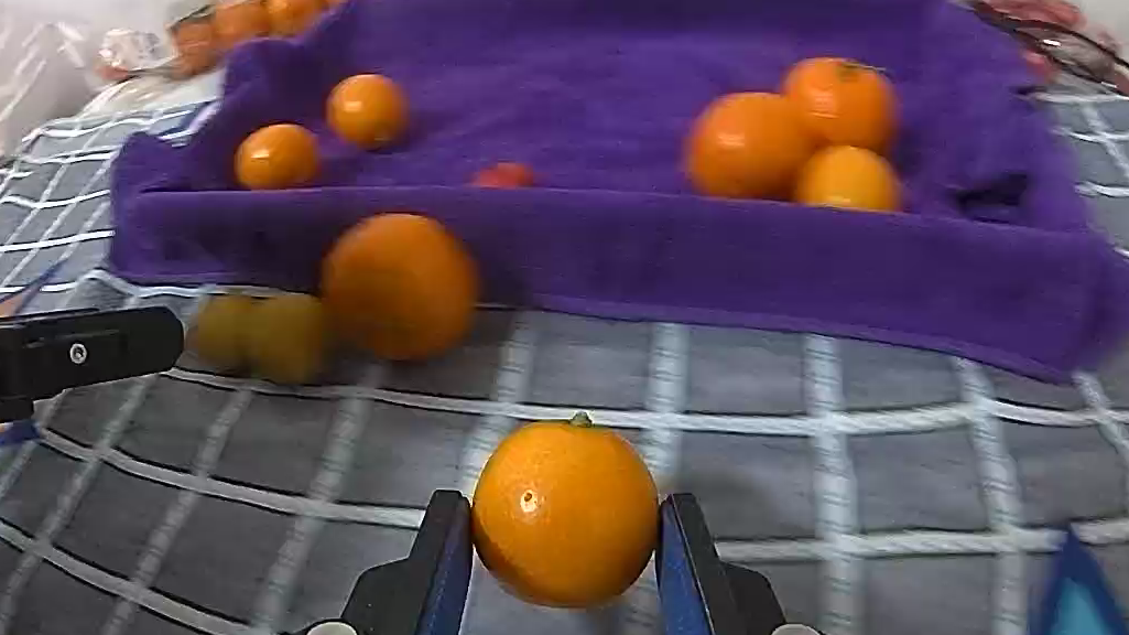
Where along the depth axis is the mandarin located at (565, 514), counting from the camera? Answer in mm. 104 mm
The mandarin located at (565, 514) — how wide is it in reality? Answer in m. 0.031 m
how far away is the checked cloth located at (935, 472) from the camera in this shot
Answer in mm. 145 mm
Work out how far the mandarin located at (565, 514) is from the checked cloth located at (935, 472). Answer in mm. 99 mm
